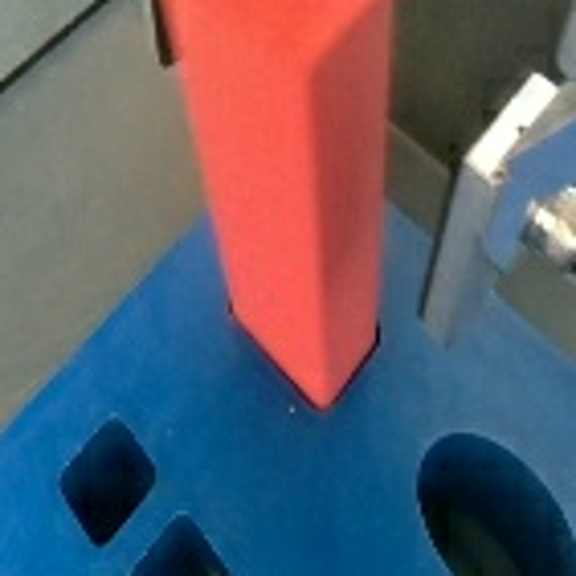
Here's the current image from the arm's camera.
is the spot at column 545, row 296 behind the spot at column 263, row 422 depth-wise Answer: yes
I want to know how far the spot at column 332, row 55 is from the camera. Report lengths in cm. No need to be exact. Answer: 11 cm
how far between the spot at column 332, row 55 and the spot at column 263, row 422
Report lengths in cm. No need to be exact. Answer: 10 cm
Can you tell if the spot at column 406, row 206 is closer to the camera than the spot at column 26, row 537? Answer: no
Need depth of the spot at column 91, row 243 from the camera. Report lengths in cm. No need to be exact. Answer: 28 cm
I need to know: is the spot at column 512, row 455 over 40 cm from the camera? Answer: no
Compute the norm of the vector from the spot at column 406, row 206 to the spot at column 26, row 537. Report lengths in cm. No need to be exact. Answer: 18 cm
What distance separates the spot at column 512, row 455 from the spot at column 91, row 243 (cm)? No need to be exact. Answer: 19 cm
